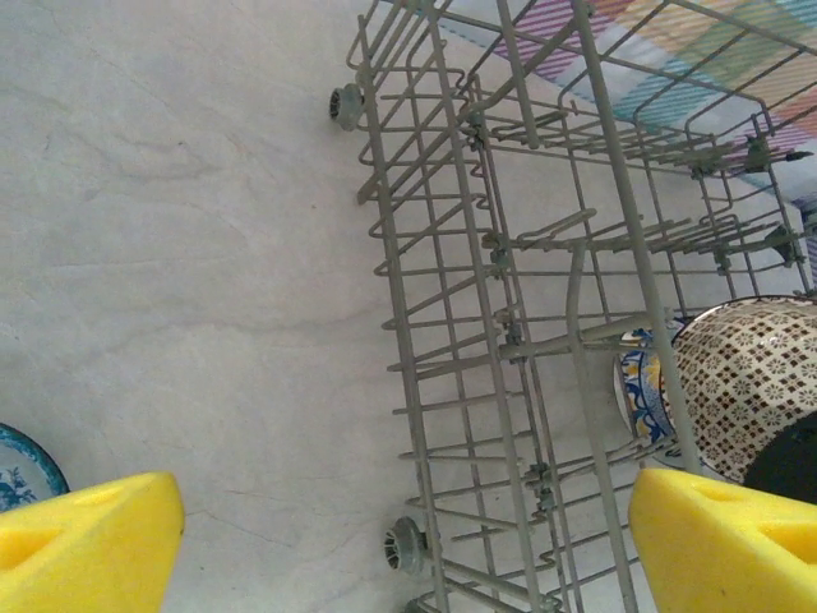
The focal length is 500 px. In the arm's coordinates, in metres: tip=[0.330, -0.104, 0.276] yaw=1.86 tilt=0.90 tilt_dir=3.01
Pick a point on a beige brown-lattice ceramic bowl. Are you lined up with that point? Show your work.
Beige brown-lattice ceramic bowl: at (747, 351)
Going straight down, the gripper lands at: (215, 490)
Offset right in the image ≈ 0.286 m
Offset up in the image ≈ 0.078 m
Image right, in the arm's axes = (cos(yaw), sin(yaw)) = (cos(1.86), sin(1.86)) = (-0.285, 0.958)
Image up, in the arm's axes = (-sin(yaw), cos(yaw)) = (-0.958, -0.285)
Move = offset right × image right + offset up × image up = 0.286 × (-0.285, 0.958) + 0.078 × (-0.958, -0.285) = (-0.156, 0.252) m
New position = tip + move = (0.330, -0.104) + (-0.156, 0.252) = (0.174, 0.148) m
Distance to move = √((-0.156)² + 0.252²) = 0.296 m
Lined up (within 0.02 m)? 0.296 ≥ 0.02, so no
